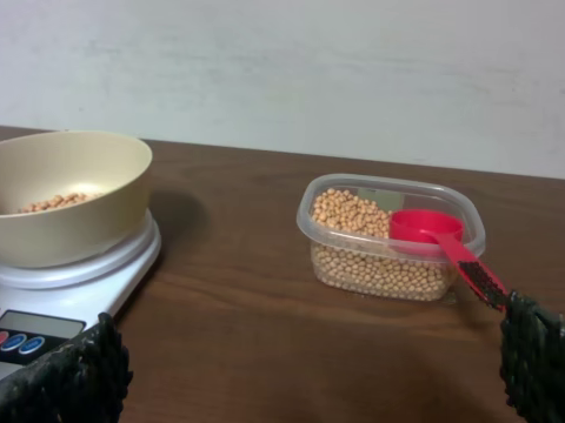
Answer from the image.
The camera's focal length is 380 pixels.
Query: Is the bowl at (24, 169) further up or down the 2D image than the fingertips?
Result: up
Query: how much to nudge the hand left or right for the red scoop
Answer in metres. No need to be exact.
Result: right: 0.11m
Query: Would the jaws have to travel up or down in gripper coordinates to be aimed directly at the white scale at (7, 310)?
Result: down
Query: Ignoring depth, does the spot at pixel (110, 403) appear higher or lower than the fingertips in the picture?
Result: lower
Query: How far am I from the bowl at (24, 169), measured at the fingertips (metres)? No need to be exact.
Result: about 0.40m
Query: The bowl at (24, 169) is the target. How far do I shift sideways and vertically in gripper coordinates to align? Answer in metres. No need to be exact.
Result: left: 0.28m and down: 0.05m
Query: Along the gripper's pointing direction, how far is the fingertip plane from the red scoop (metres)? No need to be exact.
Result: about 0.25m
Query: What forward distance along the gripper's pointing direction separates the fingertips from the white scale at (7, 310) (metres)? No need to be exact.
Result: about 0.16m
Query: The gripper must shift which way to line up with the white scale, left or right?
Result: left
